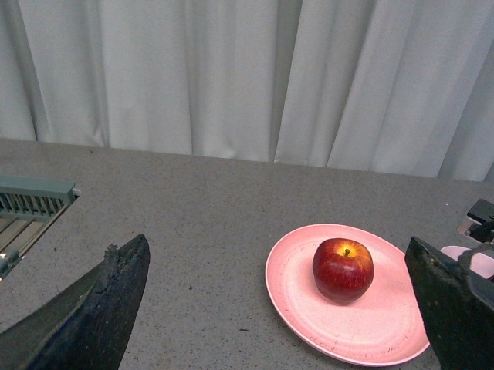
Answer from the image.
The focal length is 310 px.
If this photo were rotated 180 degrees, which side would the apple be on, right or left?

left

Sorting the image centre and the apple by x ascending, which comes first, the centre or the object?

the centre

